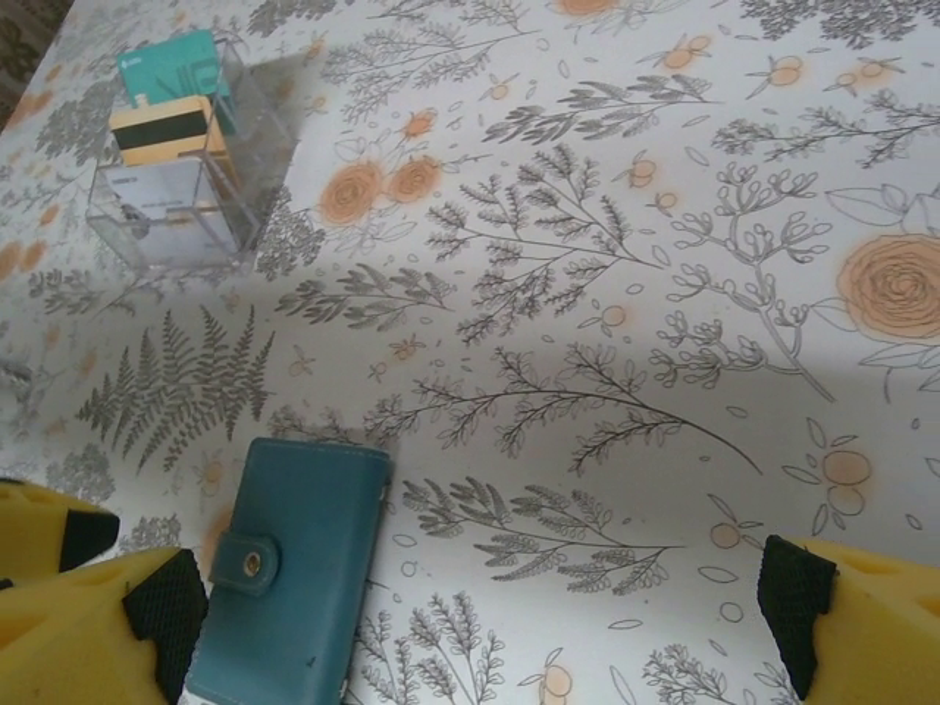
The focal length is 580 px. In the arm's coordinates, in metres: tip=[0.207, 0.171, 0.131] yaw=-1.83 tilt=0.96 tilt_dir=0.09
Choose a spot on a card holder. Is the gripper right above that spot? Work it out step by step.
Card holder: at (294, 566)
Where the gripper would land: (632, 593)
Error right in the image ~ -0.127 m
Error up in the image ~ 0.013 m
Image right, in the arm's axes = (cos(yaw), sin(yaw)) = (cos(-1.83), sin(-1.83)) = (-0.256, -0.967)
Image up, in the arm's axes = (-sin(yaw), cos(yaw)) = (0.967, -0.256)
Move = error right * image right + error up * image up = -0.127 * (-0.256, -0.967) + 0.013 * (0.967, -0.256) = (0.045, 0.119) m
Goal = tip + move = (0.207, 0.171) + (0.045, 0.119) = (0.252, 0.290) m
Distance to move = sqrt(0.045**2 + 0.119**2) = 0.127 m
Lined up (within 0.02 m)? 0.127 >= 0.02, so no
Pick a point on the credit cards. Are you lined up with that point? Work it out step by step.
Credit cards: at (165, 110)
Where the gripper would land: (632, 593)
Error right in the image ~ -0.218 m
Error up in the image ~ 0.260 m
Image right, in the arm's axes = (cos(yaw), sin(yaw)) = (cos(-1.83), sin(-1.83)) = (-0.256, -0.967)
Image up, in the arm's axes = (-sin(yaw), cos(yaw)) = (0.967, -0.256)
Move = error right * image right + error up * image up = -0.218 * (-0.256, -0.967) + 0.260 * (0.967, -0.256) = (0.307, 0.144) m
Goal = tip + move = (0.207, 0.171) + (0.307, 0.144) = (0.514, 0.315) m
Distance to move = sqrt(0.307**2 + 0.144**2) = 0.339 m
Lined up (within 0.02 m)? 0.339 >= 0.02, so no
